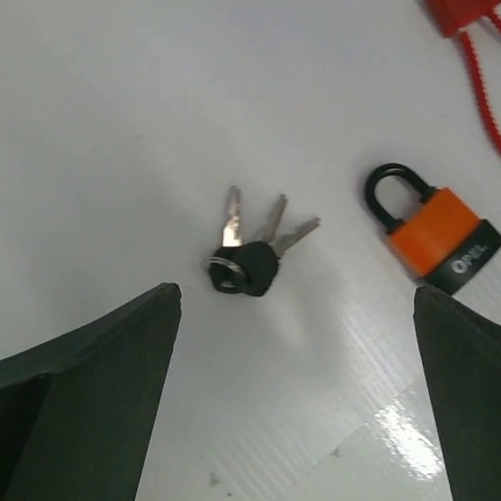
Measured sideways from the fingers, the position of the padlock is 7.2 cm to the right.
